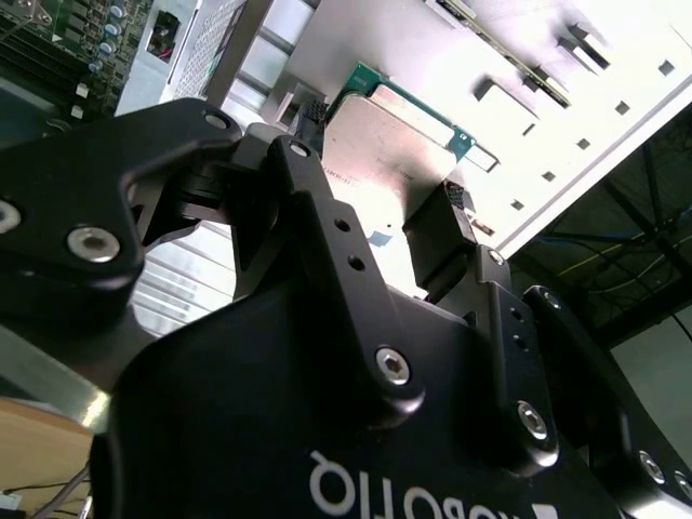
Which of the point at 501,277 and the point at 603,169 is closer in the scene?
the point at 501,277

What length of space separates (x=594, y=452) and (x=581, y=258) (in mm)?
1576

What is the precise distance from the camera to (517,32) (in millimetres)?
325

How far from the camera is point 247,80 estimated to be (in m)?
0.354

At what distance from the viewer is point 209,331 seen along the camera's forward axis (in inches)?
2.65

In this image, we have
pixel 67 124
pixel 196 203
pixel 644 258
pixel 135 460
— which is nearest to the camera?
pixel 135 460

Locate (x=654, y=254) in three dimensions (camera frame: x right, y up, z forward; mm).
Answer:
(1075, 12, 1465)

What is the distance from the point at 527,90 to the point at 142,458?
38.4cm

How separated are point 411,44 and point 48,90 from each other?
291 millimetres

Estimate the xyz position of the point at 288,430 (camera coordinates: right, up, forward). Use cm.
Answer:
(-0.8, -2.5, 6.2)

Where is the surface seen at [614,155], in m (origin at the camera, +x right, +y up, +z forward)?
(0.252, 0.096, 0.394)

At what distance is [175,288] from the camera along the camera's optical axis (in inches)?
20.03

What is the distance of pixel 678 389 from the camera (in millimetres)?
1183

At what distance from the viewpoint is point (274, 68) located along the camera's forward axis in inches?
13.70

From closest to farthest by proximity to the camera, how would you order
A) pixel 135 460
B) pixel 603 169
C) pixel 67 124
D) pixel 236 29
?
pixel 135 460
pixel 236 29
pixel 67 124
pixel 603 169

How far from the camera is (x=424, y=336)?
91mm

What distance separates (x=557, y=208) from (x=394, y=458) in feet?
1.408

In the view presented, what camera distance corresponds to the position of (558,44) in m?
0.330

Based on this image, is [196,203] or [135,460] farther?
[196,203]

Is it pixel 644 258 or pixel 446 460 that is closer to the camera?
pixel 446 460

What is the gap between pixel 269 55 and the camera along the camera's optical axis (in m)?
0.342

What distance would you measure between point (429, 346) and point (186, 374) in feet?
0.162

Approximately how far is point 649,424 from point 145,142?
131 mm
